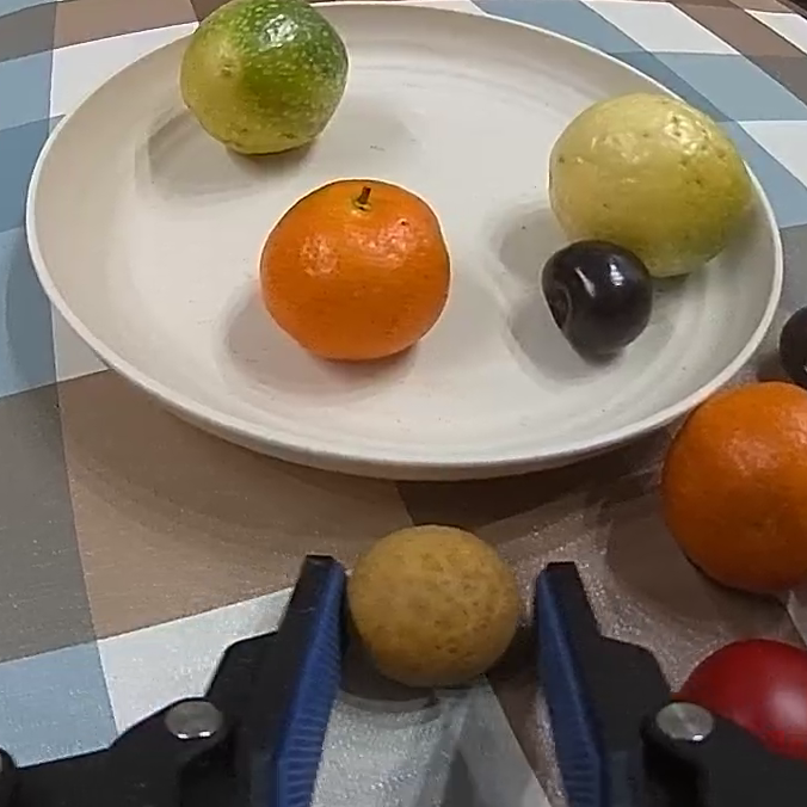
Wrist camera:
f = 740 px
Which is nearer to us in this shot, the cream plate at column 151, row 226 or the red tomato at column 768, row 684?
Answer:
Should be the red tomato.
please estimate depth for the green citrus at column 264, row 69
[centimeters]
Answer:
The depth is 19.8 cm.
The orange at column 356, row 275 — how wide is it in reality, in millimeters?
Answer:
My estimate is 45 mm.
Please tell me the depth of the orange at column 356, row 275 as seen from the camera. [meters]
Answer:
That's 0.162 m.
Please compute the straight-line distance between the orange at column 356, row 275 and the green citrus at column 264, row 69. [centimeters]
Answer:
Straight line: 8.4 cm.
